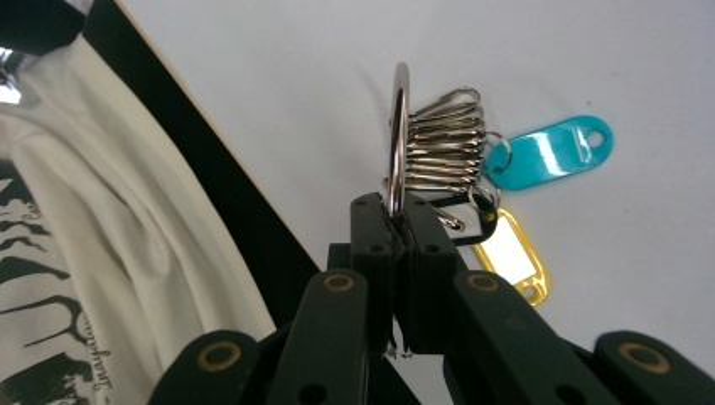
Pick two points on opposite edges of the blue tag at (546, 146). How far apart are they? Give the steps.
Physical size ≈ 2.1 cm
Endpoints: (541, 129), (557, 177)
Size in pixels = sqrt((557 - 541)^2 + (177 - 129)^2) = 51 px
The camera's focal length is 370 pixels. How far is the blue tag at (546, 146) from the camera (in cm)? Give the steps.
Distance from the camera = focal length * physical size / size in pixels = 370 * 2.1 / 51 = 15.2 cm
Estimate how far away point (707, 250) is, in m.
0.142
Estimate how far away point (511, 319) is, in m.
0.060
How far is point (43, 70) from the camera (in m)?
0.321
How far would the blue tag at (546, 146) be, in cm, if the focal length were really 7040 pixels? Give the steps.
Distance from the camera = focal length * physical size / size in pixels = 7040 * 2.1 / 51 = 289.9 cm
